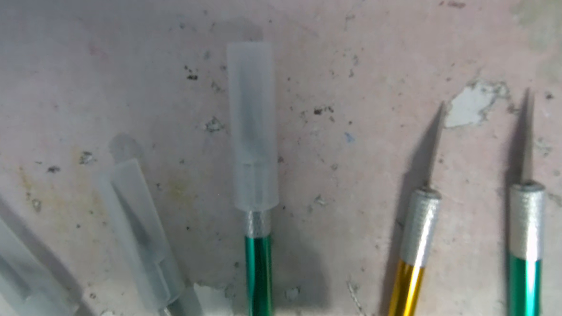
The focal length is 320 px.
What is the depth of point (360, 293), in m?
0.101
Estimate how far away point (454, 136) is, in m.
0.089
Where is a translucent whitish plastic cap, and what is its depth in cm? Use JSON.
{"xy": [123, 193], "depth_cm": 8.9}
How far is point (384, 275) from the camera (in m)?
0.099
